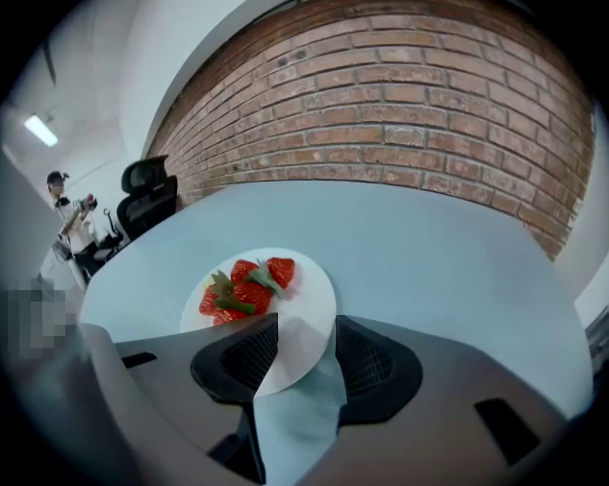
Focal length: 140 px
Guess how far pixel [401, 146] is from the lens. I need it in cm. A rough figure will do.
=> Pixel [401, 146] sits about 32cm away.
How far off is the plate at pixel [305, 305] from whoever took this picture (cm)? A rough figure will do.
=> Maybe 13cm.
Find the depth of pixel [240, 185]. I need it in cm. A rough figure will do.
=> Looks like 64cm.
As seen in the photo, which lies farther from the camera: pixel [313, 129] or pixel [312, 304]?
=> I think pixel [313, 129].
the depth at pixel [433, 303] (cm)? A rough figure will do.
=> 11cm or so.
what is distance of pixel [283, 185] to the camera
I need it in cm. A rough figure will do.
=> Approximately 51cm.
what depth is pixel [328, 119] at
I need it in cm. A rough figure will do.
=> It's 36cm away.
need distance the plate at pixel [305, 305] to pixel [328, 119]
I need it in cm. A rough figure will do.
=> About 50cm apart.
